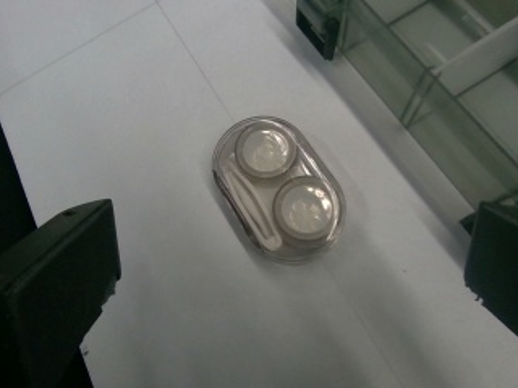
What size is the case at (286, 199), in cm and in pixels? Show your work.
True size ≈ 6.2 cm
Edges: (238, 121), (317, 249)
Apparent size = √((317 − 238)² + (249 − 121)²) = 150 px
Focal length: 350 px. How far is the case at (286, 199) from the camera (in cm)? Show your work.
Depth = focal length × true size / apparent size = 350 × 6.2 / 150 = 14.5 cm
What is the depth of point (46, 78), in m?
0.194
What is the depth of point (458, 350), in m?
0.131
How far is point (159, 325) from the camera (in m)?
0.150
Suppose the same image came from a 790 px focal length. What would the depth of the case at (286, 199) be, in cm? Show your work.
Depth = focal length × true size / apparent size = 790 × 6.2 / 150 = 32.7 cm
